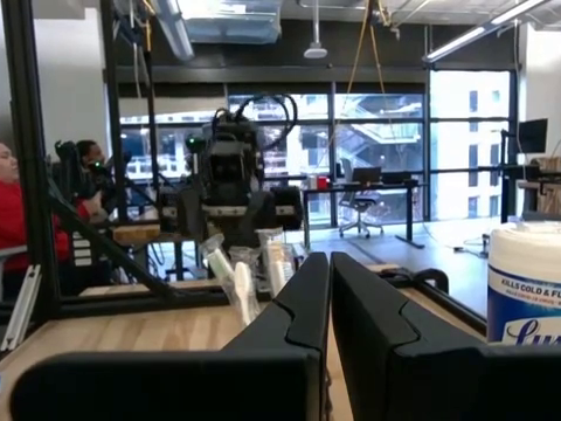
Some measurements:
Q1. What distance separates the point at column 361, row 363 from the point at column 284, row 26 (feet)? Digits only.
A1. 16.1

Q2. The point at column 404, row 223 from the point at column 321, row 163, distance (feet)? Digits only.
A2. 4.1

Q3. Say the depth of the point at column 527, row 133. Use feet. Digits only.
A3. 11.5

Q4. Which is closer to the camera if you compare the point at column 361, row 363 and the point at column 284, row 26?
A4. point at column 361, row 363

